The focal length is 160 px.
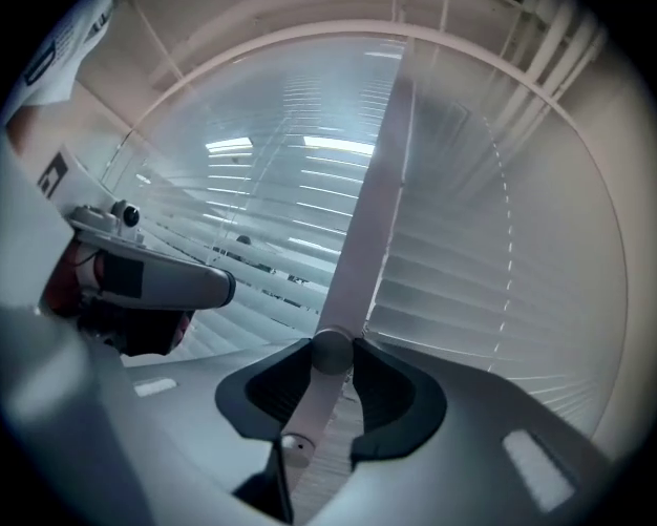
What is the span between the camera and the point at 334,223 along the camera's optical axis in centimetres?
16.2

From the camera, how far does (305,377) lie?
9.7 centimetres

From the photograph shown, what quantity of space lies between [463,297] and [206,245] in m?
0.319

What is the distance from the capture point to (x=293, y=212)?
17.3cm

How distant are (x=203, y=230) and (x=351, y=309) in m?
0.232

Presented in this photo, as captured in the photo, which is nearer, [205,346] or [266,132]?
[205,346]

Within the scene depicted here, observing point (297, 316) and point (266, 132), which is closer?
point (297, 316)

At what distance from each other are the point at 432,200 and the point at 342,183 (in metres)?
0.104

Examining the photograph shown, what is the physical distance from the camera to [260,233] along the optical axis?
0.174m

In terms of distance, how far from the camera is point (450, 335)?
0.127m

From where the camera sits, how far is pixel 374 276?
12.2 cm

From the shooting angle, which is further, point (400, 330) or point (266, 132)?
point (266, 132)

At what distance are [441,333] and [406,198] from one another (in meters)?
0.143

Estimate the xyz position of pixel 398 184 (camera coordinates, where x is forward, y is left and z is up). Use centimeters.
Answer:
(12.0, -5.9, 6.7)

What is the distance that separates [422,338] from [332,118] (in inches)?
12.66

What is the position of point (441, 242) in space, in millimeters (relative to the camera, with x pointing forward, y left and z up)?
(141, -115, 21)

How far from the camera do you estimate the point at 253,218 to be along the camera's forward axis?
0.593 ft

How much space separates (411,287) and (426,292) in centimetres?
1.6

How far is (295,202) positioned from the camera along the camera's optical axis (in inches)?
6.89

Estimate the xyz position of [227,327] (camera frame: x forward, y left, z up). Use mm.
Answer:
(160, 119, -75)

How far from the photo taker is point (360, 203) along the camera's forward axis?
0.401 ft
